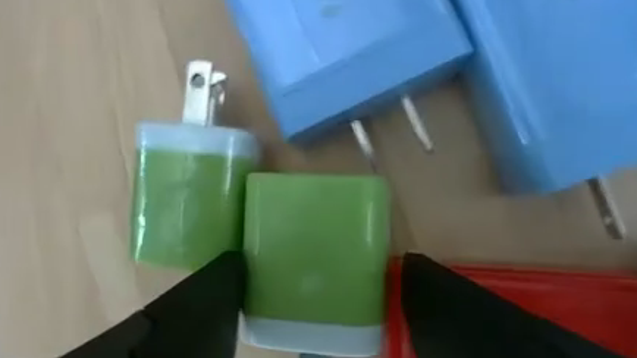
Operator: What's the range from the camera to pixel (273,266)?
Robot: 10.6 centimeters
Operator: What distance is pixel (140,162) from the camera at?
Robot: 10.7 centimeters
Operator: Is pixel (75,16) less than 12 centimeters away from where the picture was taken? Return a boolean.
Robot: false
Operator: How much distance separates the camera from pixel (55,329)?
Robot: 14.1 centimeters
Operator: What's the camera depth reading for pixel (420,317)?
Robot: 9.5 centimeters
